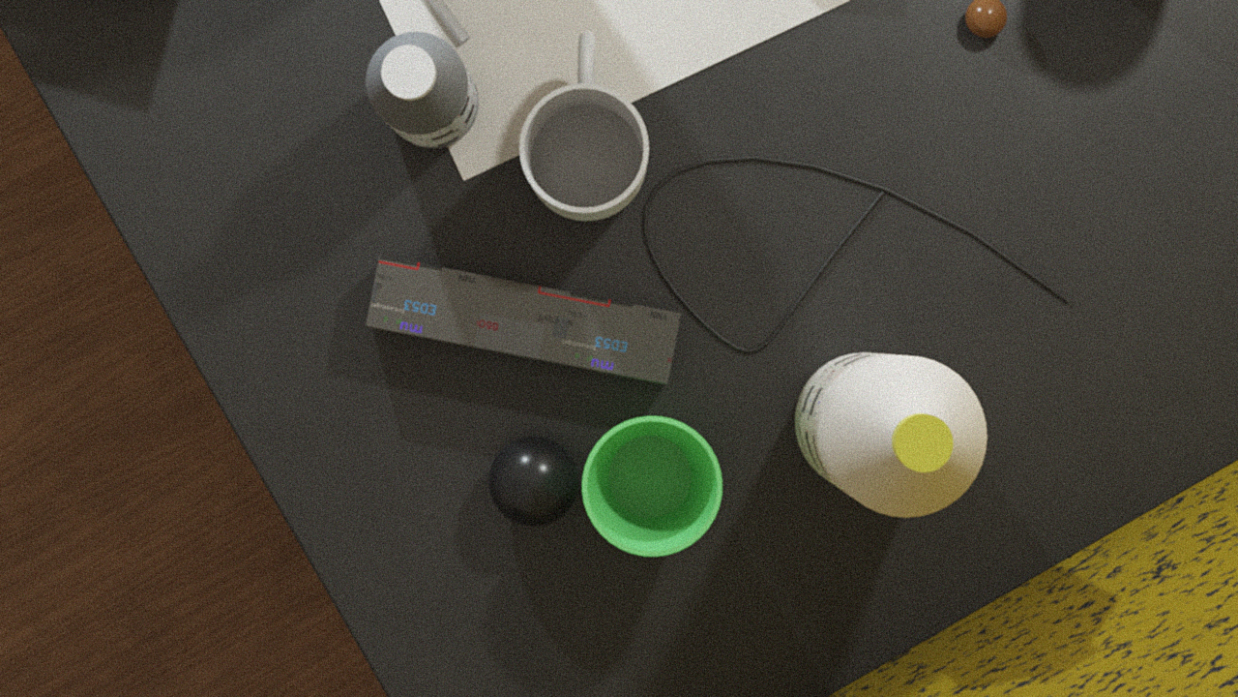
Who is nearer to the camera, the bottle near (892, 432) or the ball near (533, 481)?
The bottle, by the look of it.
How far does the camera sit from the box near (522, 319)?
Approximately 5.0 feet.
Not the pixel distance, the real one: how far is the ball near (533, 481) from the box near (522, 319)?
Roughly 0.3 feet in a straight line.
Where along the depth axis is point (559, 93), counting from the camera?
4.8 feet or so.
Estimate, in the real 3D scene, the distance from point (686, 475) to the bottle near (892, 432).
~1.0 feet
